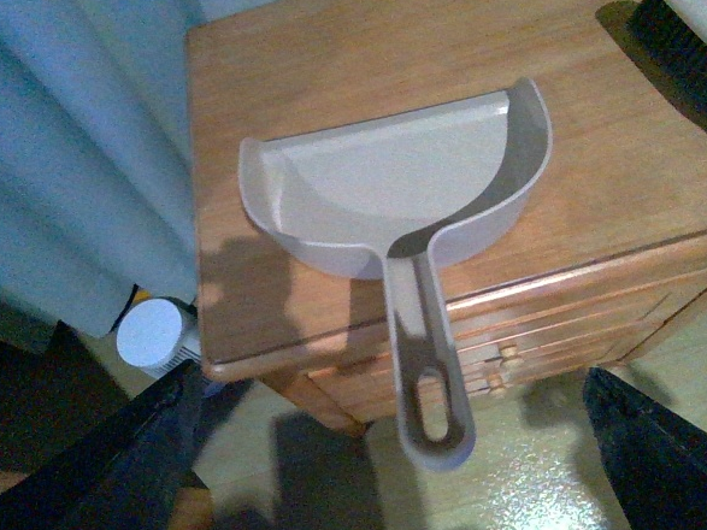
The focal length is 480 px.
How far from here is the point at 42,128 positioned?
53.4cm

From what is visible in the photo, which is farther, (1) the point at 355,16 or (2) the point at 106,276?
(2) the point at 106,276

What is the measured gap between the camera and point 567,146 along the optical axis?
0.366m

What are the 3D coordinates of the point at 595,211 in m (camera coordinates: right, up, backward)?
(0.170, 0.038, -0.338)

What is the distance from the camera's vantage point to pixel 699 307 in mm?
508

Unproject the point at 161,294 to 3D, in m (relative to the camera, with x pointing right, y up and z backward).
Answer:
(-0.335, -0.052, -0.834)

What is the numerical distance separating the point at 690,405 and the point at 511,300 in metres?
0.549

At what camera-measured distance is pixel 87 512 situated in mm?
63

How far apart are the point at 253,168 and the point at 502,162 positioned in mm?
194

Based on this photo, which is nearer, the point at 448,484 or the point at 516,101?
the point at 516,101

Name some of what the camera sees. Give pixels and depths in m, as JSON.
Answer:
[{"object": "counter", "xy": [327, 69], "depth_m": 0.449}, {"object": "dustpan", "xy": [387, 183], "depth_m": 0.382}]

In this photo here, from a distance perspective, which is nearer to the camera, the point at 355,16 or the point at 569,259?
the point at 569,259

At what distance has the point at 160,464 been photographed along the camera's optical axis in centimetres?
8.2

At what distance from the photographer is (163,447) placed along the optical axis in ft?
0.268

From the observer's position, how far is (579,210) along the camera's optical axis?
0.341 meters

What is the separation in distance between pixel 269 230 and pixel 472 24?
281 mm

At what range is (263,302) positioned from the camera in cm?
35.0

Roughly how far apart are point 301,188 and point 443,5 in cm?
23.1
